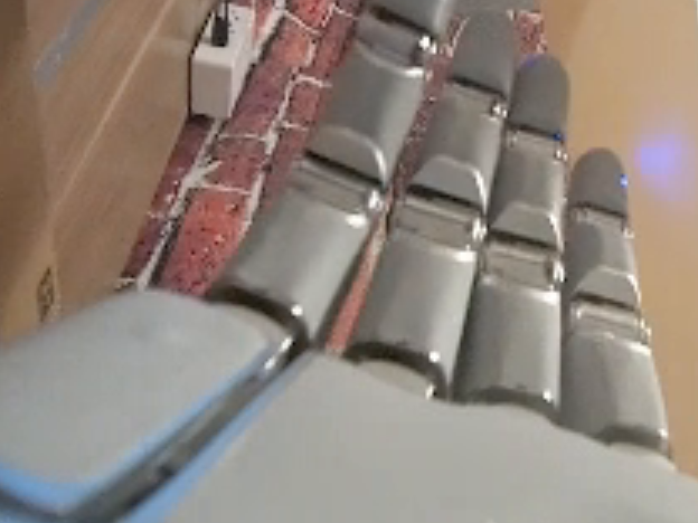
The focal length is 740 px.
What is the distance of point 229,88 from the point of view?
956 millimetres

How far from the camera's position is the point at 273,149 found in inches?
37.58

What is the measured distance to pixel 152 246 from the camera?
0.83 m

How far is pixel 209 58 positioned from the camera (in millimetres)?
940

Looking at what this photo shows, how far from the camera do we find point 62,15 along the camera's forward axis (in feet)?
1.85

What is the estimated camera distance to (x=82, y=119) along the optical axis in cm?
62.8

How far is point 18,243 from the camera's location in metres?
0.36

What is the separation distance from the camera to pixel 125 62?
0.71m
